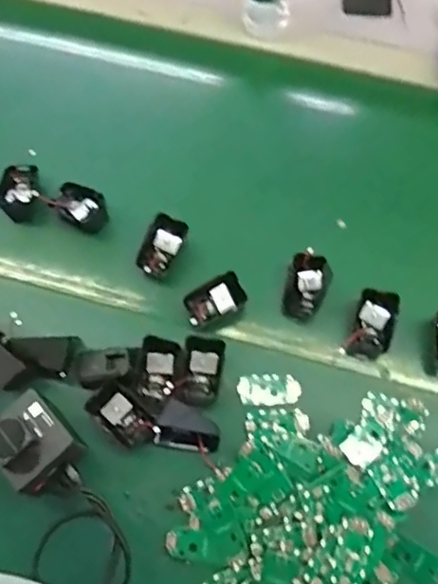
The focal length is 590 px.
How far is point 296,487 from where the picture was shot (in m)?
0.591

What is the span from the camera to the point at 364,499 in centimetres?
58.7

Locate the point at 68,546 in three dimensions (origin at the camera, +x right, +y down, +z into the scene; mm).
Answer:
(-139, 236, 541)

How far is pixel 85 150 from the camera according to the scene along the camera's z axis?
3.494ft

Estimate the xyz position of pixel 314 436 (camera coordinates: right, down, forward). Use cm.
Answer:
(10.0, 15.2, 61.3)

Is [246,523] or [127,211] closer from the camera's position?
[246,523]

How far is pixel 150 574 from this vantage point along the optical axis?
0.576 meters

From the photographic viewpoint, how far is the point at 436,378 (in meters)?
0.650

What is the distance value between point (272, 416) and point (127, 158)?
0.611 metres

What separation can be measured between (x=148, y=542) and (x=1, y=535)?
153 millimetres

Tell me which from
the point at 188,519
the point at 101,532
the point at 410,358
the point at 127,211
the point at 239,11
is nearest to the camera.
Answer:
the point at 101,532

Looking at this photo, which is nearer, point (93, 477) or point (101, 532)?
point (101, 532)

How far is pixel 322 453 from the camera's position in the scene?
1.981 feet

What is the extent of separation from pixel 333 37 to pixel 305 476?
1.972 ft

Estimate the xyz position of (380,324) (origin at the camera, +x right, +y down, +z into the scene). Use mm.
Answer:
(180, 37, 655)

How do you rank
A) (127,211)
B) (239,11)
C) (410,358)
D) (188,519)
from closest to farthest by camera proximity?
(188,519) < (410,358) < (239,11) < (127,211)

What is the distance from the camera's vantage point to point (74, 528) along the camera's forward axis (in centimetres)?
54.9

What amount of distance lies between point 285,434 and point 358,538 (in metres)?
0.121

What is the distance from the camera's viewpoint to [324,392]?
0.632m

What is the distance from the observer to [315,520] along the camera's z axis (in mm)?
578

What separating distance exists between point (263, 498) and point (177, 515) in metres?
0.089

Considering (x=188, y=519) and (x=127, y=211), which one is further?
(x=127, y=211)

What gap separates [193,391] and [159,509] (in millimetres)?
124
